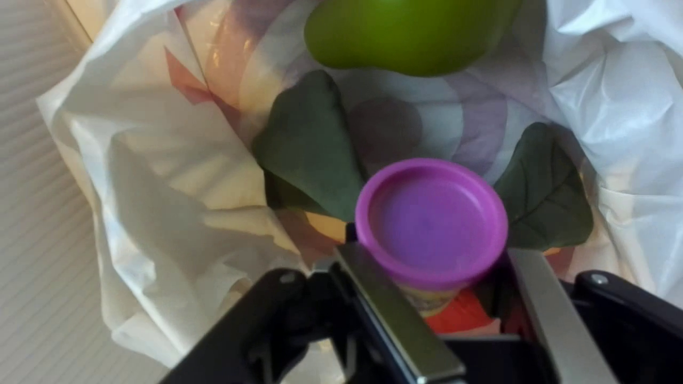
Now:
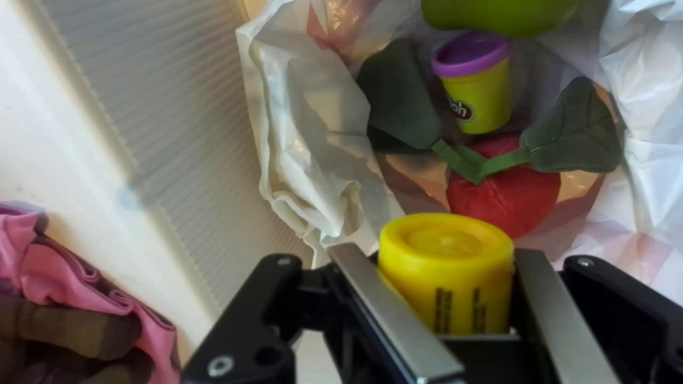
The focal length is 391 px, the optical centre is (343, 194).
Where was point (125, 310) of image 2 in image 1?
out of view
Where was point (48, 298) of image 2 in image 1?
out of view
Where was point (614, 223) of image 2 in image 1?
hidden
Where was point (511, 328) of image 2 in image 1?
on the gripper
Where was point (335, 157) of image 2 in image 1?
[213, 250]
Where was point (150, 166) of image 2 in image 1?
out of view
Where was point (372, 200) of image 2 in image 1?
hidden
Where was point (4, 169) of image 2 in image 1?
out of view
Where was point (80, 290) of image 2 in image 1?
out of view
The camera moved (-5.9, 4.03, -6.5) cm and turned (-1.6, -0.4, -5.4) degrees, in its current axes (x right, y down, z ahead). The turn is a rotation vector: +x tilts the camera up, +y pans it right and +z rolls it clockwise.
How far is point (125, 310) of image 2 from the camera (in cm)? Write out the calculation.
Match in image 1: out of view, so can't triangulate
Depth ≈ 26.6 cm
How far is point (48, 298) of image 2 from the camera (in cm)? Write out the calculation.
Match in image 1: out of view, so can't triangulate
Depth ≈ 26.2 cm
